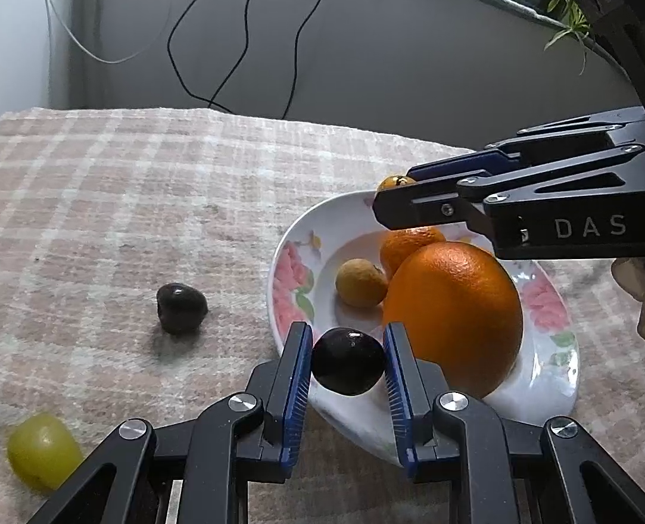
1. Need depth of the dark grape at (348, 361) from the camera.
[A] 5.6 cm
[B] 10.8 cm
B
2. Any idea how far the white flowered plate at (295, 272) is from the dark grape at (348, 361)?
[A] 16.5 cm
[B] 11.3 cm
[C] 5.3 cm
[D] 7.8 cm
D
3. How far off is the checked cloth at (116, 199) from whoever took this picture?
[A] 8.9 cm
[B] 34.5 cm
[C] 21.9 cm
[D] 13.9 cm
C
